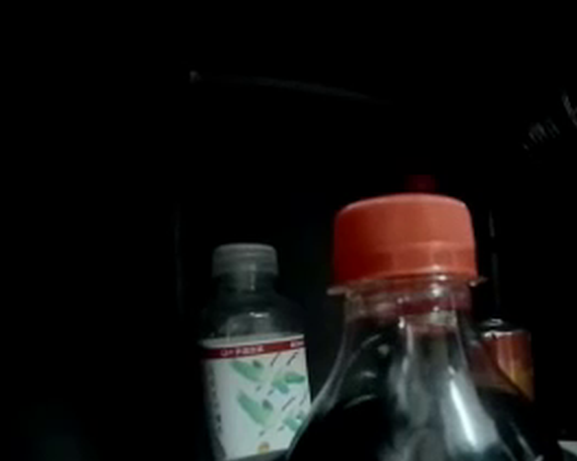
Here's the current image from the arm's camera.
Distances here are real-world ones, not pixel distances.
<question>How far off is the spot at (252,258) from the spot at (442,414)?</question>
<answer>0.163 meters</answer>
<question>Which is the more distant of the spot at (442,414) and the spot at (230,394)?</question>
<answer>the spot at (230,394)</answer>
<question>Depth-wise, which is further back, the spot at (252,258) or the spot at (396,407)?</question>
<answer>the spot at (252,258)</answer>
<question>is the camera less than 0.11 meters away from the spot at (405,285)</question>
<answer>yes</answer>
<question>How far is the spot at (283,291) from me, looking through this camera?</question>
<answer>0.235 meters</answer>
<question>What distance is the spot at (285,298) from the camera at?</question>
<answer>0.218 meters</answer>
